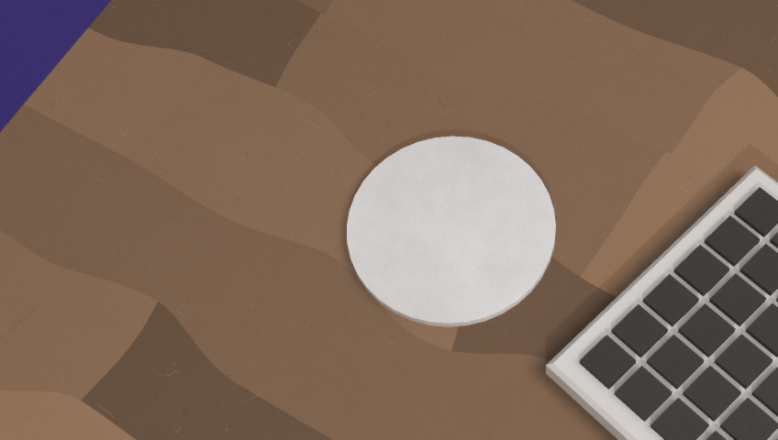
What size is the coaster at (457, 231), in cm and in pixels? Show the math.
Real size ≈ 9.2 cm
Opposite edges: (347, 231), (555, 231)
Size in pixels = 555 - 347 = 208 px
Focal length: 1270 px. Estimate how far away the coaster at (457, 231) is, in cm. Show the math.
Depth = focal length × real size / size in pixels = 1270 × 9.2 / 208 = 56.2 cm
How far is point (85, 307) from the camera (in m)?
0.569
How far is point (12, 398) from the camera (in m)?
0.553
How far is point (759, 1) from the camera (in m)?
0.606
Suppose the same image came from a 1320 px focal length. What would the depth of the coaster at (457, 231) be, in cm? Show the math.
Depth = focal length × real size / size in pixels = 1320 × 9.2 / 208 = 58.4 cm
